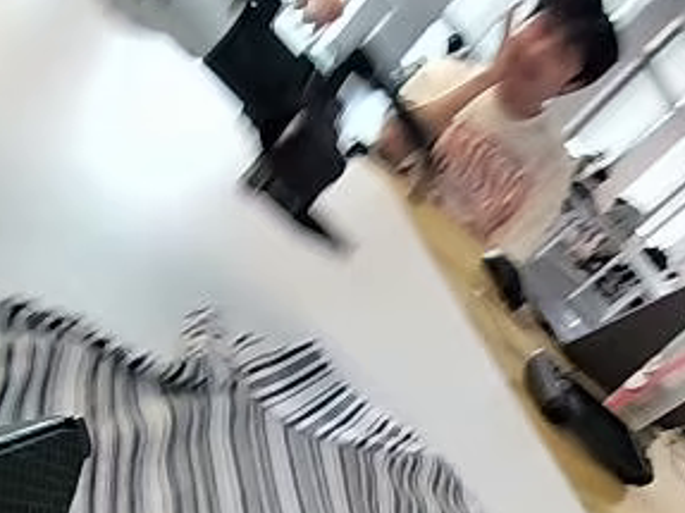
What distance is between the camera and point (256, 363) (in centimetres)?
41.0

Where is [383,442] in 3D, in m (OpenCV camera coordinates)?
(0.025, 0.115, 0.437)

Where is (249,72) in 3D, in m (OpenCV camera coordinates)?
(-0.047, -0.092, 0.403)

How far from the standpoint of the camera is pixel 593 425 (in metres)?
0.74

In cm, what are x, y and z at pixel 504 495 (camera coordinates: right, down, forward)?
(12.1, 17.6, 51.1)

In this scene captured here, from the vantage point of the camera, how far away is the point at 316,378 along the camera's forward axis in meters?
0.44

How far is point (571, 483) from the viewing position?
0.64 m

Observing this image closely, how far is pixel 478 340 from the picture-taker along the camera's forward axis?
75.0cm

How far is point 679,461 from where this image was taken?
1018 millimetres

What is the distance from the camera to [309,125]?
0.40m

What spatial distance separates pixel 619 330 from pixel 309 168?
73.4cm

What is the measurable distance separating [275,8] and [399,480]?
0.27 metres

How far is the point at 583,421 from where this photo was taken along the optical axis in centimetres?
73.7

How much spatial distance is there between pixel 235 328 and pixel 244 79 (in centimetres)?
13.3

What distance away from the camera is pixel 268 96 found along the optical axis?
40.8cm
